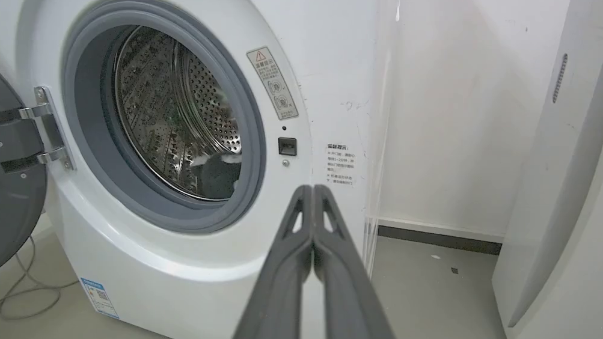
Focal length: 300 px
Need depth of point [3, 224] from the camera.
18.6 inches
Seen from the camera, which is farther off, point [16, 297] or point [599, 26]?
Point [16, 297]
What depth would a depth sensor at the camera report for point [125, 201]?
20.2 inches
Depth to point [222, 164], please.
23.4 inches
